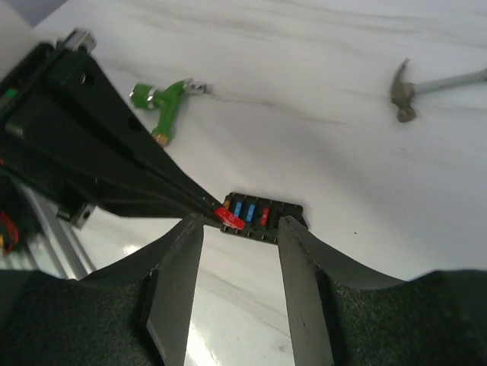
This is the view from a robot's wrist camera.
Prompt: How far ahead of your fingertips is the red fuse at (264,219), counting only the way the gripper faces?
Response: It's 10.4 cm.

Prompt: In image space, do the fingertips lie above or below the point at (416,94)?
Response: The fingertips appear below the point at (416,94) in the shot.

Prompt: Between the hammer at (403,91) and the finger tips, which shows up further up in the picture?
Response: In the picture, the hammer at (403,91) appears further up.

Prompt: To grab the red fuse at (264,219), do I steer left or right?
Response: From what I can see, right.

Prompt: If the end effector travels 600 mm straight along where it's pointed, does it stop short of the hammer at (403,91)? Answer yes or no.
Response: no

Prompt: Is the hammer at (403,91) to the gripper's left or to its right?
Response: My answer: right.

